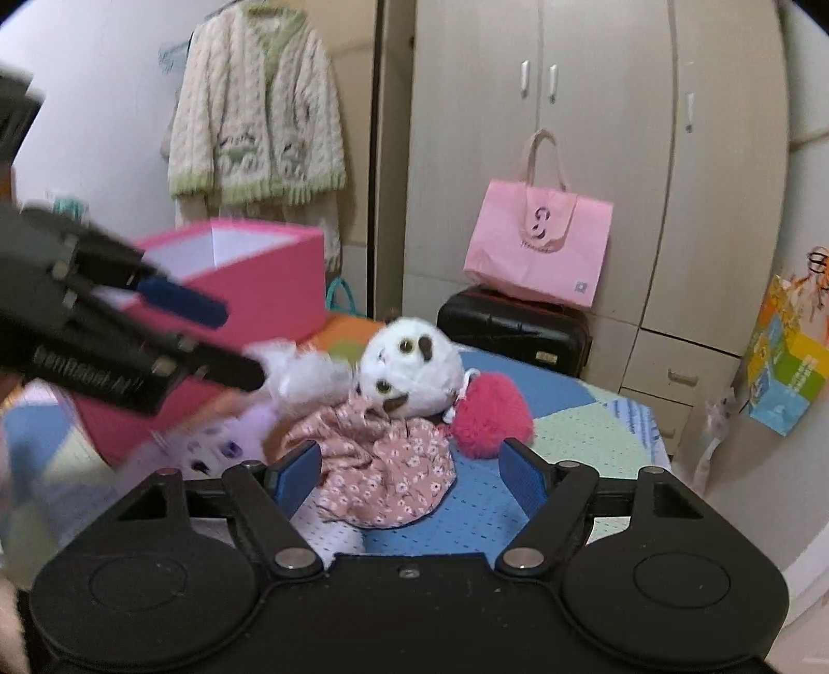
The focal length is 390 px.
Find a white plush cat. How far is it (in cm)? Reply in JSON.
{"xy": [409, 368], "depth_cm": 26.4}
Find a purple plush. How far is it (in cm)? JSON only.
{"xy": [223, 436], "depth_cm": 21.4}
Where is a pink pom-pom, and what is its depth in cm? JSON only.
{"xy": [492, 415], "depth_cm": 25.7}
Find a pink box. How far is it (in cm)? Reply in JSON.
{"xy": [259, 280], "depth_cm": 31.8}
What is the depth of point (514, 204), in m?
0.85
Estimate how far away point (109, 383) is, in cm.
8.8
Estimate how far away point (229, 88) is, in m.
0.77
